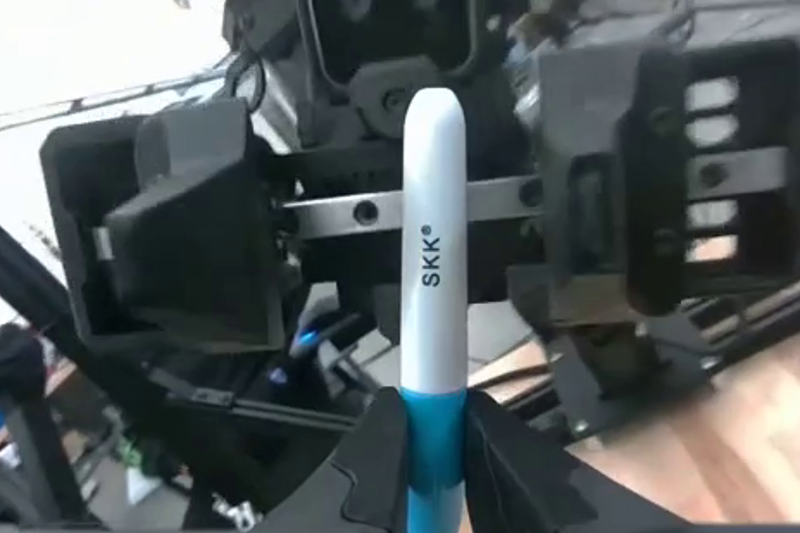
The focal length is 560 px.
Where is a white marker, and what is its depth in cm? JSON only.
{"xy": [433, 256], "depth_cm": 9.5}
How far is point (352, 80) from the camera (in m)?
0.163
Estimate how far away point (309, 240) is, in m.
0.155
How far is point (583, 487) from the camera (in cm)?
6.7
